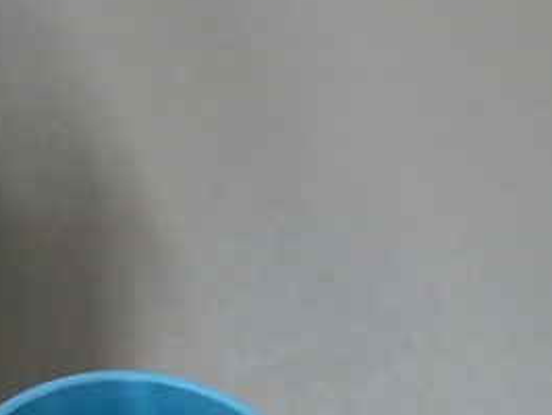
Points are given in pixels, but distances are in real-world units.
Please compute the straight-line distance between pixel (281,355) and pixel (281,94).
My estimate is 8.1cm.
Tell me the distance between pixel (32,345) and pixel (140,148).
Around 6.9cm.
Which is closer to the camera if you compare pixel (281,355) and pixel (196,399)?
The nearer one is pixel (196,399).
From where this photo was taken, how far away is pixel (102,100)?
24.0cm.
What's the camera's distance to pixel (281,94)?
Around 25.0cm.
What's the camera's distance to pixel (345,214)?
Maybe 25.4cm.
